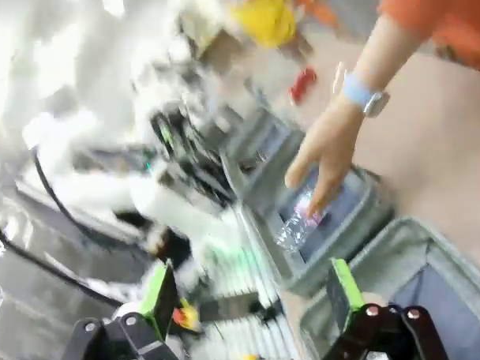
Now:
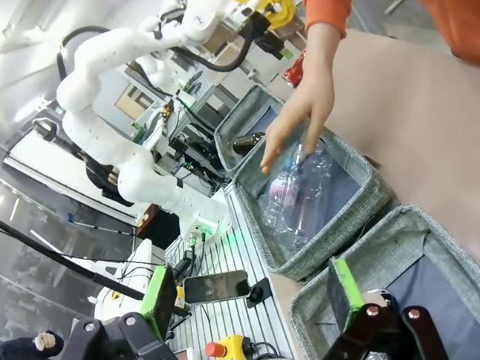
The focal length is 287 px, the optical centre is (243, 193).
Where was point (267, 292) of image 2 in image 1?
[280, 313]
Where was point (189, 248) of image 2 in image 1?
[203, 271]
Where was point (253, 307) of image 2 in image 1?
[267, 327]
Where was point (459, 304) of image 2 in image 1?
[465, 310]
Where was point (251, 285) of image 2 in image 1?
[264, 306]
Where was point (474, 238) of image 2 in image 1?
[477, 243]
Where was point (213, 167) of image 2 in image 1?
[223, 188]
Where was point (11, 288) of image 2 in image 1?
[27, 313]
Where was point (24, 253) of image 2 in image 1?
[39, 277]
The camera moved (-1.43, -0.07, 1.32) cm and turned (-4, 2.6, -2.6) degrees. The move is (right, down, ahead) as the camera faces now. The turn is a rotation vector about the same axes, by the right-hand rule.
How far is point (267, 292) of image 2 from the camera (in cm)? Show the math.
Same point in image 1: (280, 313)
Lens distortion: too large to triangulate
Depth by eye ≈ 70.4 cm
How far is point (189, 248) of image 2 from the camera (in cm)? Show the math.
Same point in image 1: (203, 271)
Lens distortion: small
Without the rotation = (203, 271) rotated by (4, -2.6, 2.6) degrees = (187, 248)
Parallax in x = 187 − 189 = -2 px, too small to triangulate
Depth by eye ≈ 101.2 cm
